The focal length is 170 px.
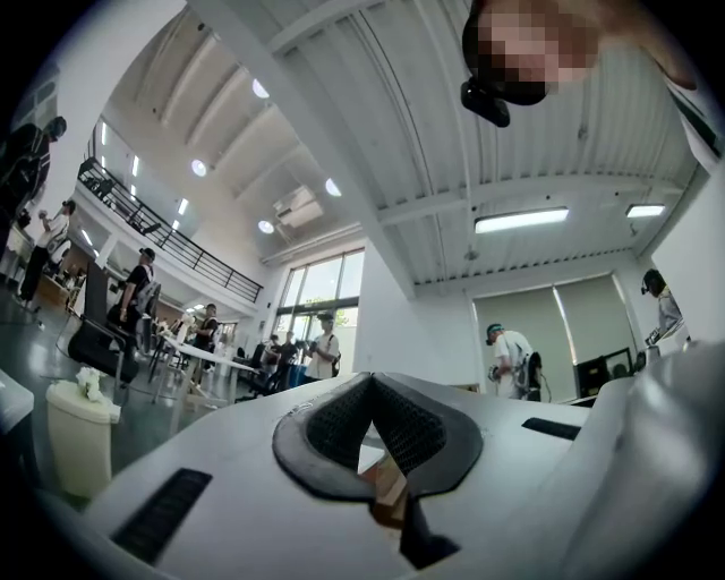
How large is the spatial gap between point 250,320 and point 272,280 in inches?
62.67

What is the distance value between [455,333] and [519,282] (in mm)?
1541

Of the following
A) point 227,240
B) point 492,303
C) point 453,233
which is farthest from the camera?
point 227,240

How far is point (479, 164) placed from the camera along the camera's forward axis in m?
1.225

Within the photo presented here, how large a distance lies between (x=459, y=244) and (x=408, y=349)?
196.9cm

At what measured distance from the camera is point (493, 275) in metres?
2.698

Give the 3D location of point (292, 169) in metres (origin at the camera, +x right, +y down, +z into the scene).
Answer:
(-2.019, -3.322, 3.949)

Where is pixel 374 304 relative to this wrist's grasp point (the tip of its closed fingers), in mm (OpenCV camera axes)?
(171, 264, 3536)

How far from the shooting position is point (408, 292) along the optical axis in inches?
124.14

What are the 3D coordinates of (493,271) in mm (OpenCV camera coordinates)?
(2291, -327, 2666)

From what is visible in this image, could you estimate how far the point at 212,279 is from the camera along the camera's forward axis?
14.222 ft

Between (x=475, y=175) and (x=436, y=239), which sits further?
(x=436, y=239)

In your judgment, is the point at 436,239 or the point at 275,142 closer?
the point at 436,239

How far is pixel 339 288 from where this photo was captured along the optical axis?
4544mm

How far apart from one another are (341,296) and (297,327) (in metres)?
1.585

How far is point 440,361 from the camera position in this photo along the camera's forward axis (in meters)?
2.637

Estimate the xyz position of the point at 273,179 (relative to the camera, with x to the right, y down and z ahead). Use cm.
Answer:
(-274.7, -327.4, 421.7)

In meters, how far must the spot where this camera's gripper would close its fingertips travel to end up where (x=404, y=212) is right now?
1.880

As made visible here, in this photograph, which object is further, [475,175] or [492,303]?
[492,303]

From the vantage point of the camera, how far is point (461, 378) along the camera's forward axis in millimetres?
2369

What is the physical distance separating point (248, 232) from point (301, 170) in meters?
3.128

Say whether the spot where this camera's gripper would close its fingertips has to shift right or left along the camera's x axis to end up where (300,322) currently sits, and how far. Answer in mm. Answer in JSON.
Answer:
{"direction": "left", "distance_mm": 1838}

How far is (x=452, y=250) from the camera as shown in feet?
7.743

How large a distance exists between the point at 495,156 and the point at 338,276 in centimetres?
424.3

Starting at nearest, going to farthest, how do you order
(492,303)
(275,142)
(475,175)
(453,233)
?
(475,175), (453,233), (492,303), (275,142)

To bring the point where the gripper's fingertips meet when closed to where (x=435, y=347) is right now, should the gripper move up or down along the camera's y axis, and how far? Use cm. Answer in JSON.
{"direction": "down", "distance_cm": 95.3}

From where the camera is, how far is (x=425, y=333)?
2.953 metres
